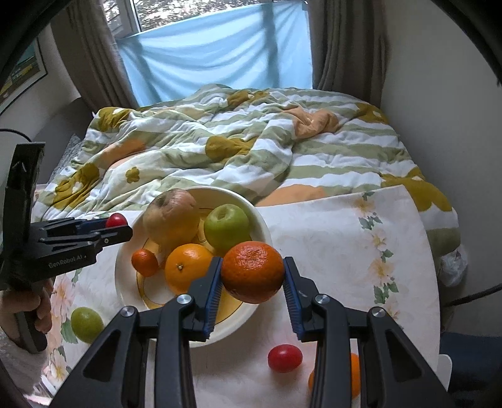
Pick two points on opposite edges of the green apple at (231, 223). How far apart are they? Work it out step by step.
Physical span ≈ 4.9 cm
Edges: (205, 236), (247, 216)
Apparent span = √((247 - 205)² + (236 - 216)²) = 47 px
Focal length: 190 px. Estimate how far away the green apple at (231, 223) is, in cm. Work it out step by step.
Distance from the camera = focal length × physical span / apparent span = 190 × 4.9 / 47 = 19.8 cm
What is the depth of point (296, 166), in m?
0.57
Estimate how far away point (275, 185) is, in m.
0.51
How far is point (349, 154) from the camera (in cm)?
57.1
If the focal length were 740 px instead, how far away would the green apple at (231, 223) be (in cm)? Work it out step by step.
Distance from the camera = focal length × physical span / apparent span = 740 × 4.9 / 47 = 77.1 cm
